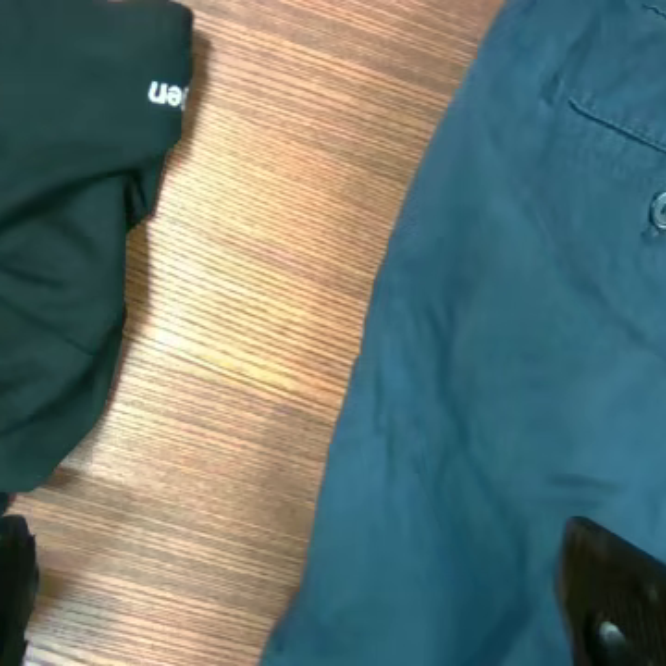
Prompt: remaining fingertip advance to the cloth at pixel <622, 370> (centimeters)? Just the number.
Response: 15.3

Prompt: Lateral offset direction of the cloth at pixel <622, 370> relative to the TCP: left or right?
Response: right

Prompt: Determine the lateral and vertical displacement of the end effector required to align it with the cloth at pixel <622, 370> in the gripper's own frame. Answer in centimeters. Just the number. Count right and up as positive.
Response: 13.9, -5.5

